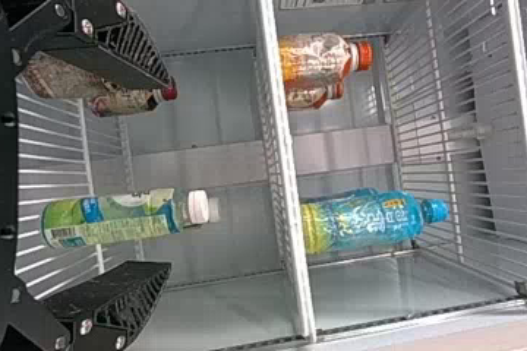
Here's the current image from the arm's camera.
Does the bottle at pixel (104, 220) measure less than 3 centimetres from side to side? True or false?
false

